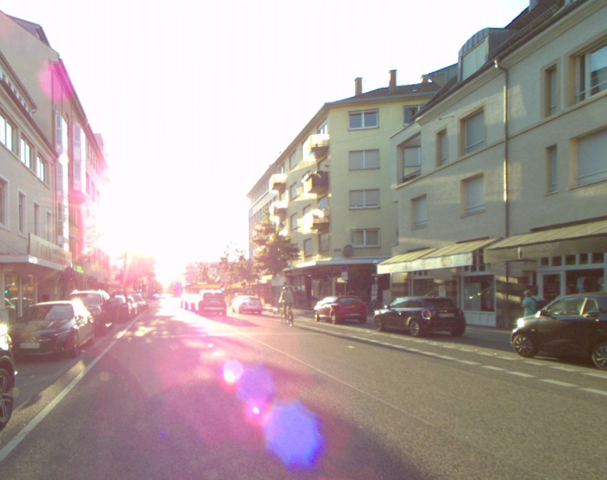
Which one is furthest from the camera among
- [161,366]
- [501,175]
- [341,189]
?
[341,189]

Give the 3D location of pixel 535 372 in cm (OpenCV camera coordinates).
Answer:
(462, 283, 1038)

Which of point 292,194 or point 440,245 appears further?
point 292,194

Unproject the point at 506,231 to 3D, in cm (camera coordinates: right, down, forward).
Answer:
(745, -16, 1987)

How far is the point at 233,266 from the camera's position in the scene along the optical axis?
5628 cm

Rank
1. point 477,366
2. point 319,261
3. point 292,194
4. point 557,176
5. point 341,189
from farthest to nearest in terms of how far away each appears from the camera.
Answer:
point 292,194, point 341,189, point 319,261, point 557,176, point 477,366

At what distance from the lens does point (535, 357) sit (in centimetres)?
1167

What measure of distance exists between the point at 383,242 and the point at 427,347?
23019mm

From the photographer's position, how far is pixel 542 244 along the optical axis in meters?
16.5

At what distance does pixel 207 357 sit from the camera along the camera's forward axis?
1030 cm

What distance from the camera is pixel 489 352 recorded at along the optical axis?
1335 centimetres

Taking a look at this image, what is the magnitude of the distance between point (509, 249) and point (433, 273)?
6.67 m

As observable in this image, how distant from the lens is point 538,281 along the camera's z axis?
18500 mm

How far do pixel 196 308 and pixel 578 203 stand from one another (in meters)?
21.5

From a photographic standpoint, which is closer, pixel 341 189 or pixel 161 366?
pixel 161 366

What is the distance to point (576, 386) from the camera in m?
9.00

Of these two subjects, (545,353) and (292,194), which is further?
(292,194)

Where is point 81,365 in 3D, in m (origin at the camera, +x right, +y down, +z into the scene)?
(-5.29, 2.95, 9.21)

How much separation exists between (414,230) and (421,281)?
129 inches

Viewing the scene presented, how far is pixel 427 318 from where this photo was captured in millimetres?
16211

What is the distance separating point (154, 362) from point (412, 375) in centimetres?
558

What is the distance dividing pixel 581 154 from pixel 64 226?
2420 cm

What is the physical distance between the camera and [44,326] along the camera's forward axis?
9580 mm
